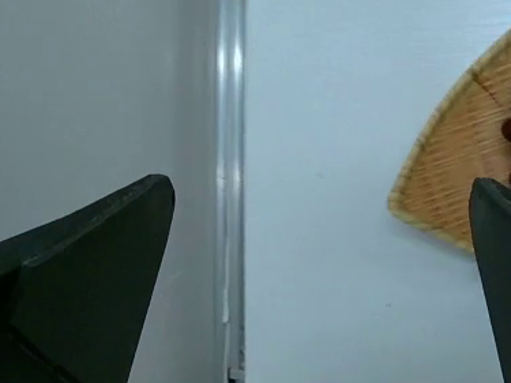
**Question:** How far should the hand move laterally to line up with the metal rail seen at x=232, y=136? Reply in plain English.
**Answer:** 11.0 centimeters left.

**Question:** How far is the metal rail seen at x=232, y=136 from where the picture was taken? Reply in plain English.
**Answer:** Depth: 57.8 centimeters.

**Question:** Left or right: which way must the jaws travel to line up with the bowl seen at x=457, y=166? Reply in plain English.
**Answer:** The answer is right.

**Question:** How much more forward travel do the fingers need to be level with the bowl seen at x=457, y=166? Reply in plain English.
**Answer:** About 18.1 centimeters along the axis.

